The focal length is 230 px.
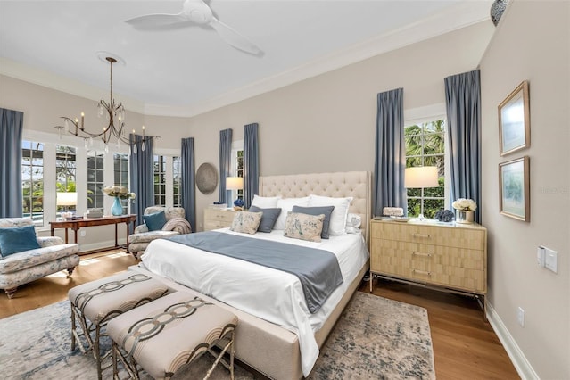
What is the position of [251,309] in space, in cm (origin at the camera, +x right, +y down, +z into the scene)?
(-24, 86, 162)

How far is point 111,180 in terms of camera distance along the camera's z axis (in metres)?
5.04

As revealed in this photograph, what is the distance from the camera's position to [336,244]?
96.2 inches

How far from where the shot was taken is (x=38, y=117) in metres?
4.03

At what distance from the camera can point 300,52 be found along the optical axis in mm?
3458

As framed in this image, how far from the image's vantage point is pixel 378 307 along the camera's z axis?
8.07 feet

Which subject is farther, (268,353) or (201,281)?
(201,281)

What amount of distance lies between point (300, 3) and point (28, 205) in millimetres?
5453

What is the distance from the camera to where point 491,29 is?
255 cm

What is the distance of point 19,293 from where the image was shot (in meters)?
2.78

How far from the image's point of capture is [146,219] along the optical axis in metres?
4.41

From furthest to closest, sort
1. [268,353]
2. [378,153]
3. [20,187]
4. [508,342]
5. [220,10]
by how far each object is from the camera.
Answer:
[20,187] > [378,153] > [220,10] > [508,342] > [268,353]

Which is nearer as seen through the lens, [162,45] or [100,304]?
[100,304]

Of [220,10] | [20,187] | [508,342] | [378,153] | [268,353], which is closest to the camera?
[268,353]

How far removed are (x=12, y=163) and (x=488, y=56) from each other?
6.71m

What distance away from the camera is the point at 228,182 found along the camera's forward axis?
15.0ft

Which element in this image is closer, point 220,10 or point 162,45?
point 220,10

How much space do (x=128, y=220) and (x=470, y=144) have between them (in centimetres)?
572

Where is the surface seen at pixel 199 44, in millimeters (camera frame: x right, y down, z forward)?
(-1220, -2076, 3232)

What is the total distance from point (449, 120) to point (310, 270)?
8.23 feet

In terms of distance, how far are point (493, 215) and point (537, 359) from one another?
1.20 meters

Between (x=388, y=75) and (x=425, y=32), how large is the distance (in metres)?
0.60

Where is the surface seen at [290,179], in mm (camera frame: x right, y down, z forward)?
(92, -177, 3944)
